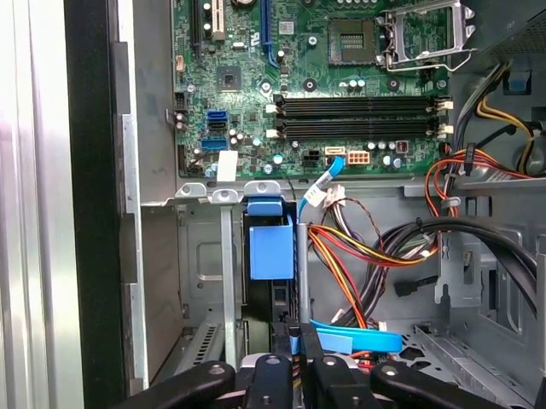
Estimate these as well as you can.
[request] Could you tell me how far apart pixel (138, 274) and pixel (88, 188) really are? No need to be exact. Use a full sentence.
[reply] The Euclidean distance from pixel (138, 274) to pixel (88, 188) measures 4cm.
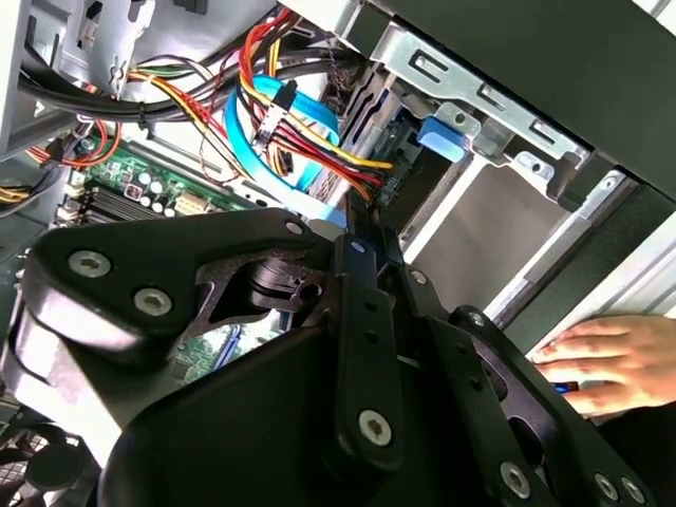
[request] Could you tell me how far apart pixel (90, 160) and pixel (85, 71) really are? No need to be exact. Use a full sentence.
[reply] The Euclidean distance from pixel (90, 160) to pixel (85, 71) measures 7cm.
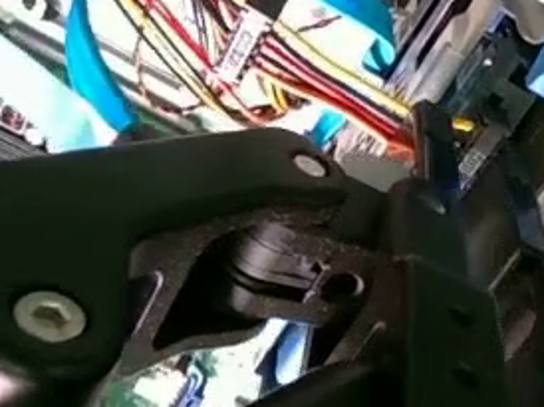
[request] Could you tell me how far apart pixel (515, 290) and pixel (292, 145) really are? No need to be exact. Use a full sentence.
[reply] The Euclidean distance from pixel (515, 290) to pixel (292, 145) measures 4cm.
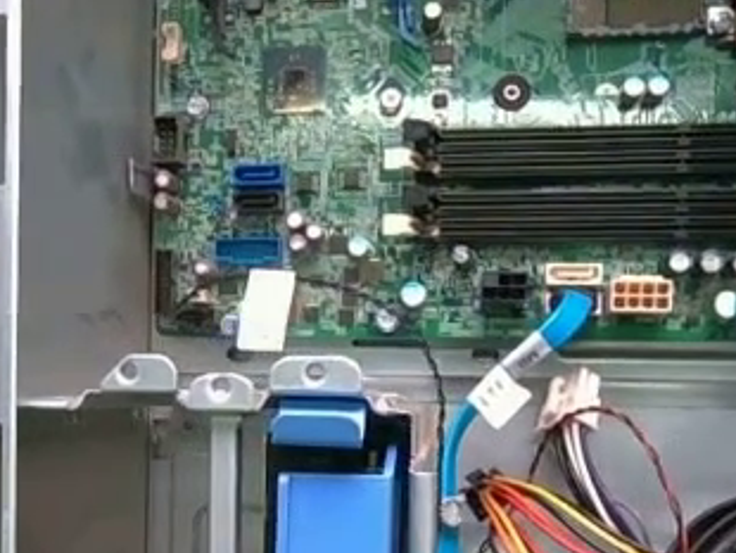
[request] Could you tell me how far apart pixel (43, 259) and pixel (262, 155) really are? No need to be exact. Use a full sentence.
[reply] The Euclidean distance from pixel (43, 259) to pixel (262, 155) measures 10cm.
